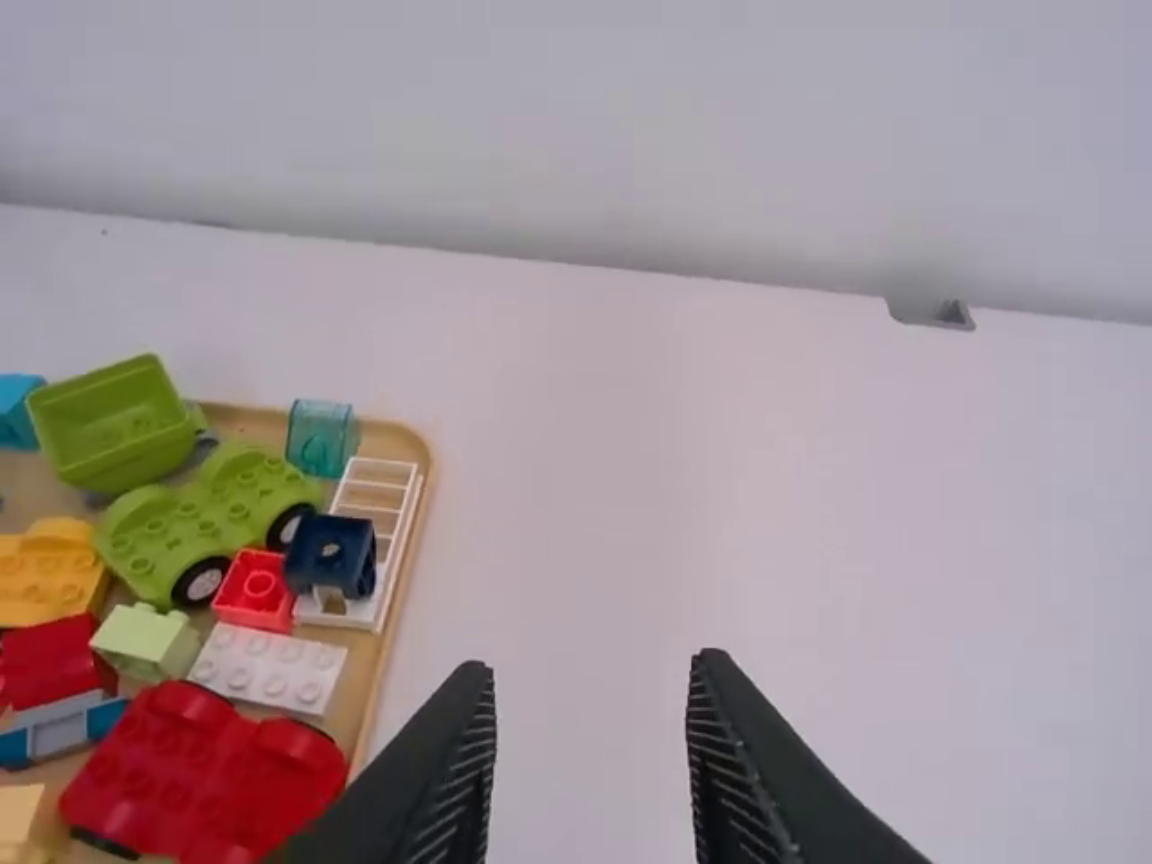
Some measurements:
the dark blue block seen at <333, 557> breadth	38 millimeters.
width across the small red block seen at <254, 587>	33 millimeters.
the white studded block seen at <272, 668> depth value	311 millimeters.
